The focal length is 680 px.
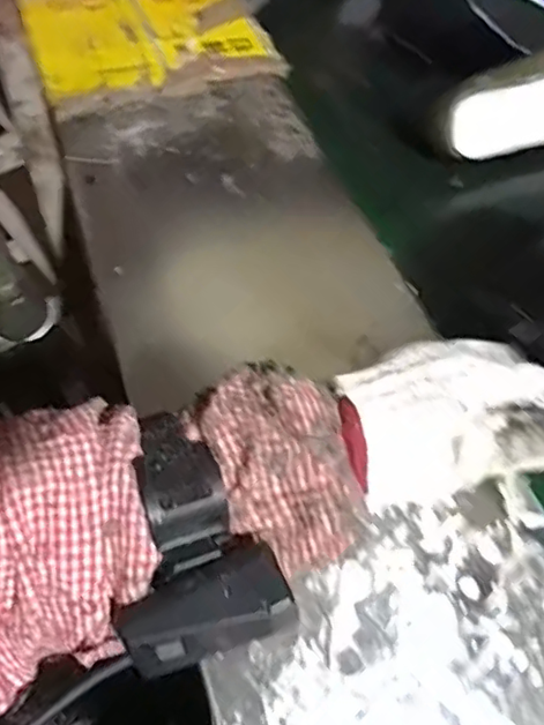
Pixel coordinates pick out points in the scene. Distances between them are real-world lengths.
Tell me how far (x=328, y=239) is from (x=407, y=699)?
0.406 meters

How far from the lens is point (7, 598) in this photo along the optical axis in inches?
10.75

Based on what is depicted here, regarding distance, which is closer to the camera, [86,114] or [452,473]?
[452,473]

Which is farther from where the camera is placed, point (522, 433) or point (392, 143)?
point (392, 143)

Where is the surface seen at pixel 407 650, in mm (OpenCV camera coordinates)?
(70, 150, 353)

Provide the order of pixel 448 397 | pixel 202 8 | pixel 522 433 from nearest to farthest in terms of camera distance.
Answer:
pixel 448 397 → pixel 522 433 → pixel 202 8

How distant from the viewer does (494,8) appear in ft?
2.640

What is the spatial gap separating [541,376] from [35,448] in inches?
10.43

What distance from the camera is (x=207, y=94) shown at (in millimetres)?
649

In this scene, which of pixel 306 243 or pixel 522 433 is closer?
pixel 522 433

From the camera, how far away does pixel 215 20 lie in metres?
0.731

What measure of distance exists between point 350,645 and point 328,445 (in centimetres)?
12.6

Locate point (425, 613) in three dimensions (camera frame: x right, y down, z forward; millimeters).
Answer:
(83, 136, 367)

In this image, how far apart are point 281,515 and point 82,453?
92mm

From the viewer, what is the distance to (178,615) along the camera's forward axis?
0.271 meters

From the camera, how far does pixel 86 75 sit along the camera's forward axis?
64.3 centimetres

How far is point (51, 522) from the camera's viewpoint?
0.874 ft

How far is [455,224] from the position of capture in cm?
59.5

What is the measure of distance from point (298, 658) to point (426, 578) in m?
0.085

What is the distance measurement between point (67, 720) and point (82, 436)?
324mm

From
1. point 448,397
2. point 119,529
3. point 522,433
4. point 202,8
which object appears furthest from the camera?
point 202,8

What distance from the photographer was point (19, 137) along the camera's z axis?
0.562 meters

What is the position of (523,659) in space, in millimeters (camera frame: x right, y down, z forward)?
(131, 156, 356)
